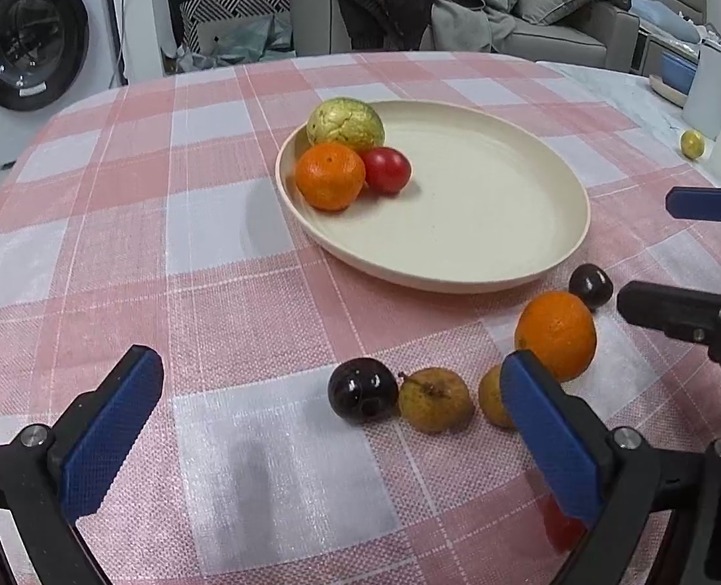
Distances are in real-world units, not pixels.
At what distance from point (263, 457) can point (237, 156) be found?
25.6 cm

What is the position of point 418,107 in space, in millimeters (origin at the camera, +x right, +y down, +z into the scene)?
(57, -171, 351)

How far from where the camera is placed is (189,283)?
23.0 cm

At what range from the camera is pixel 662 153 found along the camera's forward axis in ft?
1.347

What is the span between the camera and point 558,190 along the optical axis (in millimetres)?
286

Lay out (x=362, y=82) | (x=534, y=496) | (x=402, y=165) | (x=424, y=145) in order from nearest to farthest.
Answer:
(x=534, y=496) < (x=402, y=165) < (x=424, y=145) < (x=362, y=82)

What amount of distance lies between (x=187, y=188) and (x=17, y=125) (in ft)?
5.349

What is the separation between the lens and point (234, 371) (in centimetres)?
19.5

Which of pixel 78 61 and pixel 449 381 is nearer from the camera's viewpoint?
pixel 449 381

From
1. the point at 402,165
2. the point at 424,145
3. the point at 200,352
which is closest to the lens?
the point at 200,352

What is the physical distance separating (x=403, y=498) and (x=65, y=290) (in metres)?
0.233

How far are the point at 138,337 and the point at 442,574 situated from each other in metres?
0.192

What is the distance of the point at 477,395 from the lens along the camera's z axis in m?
0.195

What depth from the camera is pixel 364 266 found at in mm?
216

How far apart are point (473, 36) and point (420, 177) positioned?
4.294 ft

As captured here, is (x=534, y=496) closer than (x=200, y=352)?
Yes

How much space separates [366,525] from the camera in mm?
151

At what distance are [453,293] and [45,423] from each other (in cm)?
23.1

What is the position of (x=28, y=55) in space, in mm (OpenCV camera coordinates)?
(-1214, -817, 908)

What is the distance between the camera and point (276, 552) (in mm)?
140

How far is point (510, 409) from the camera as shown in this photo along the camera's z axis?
0.358 feet

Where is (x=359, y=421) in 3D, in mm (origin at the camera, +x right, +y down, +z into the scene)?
(0, 58, 177)

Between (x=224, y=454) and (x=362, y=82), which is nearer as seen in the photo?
(x=224, y=454)
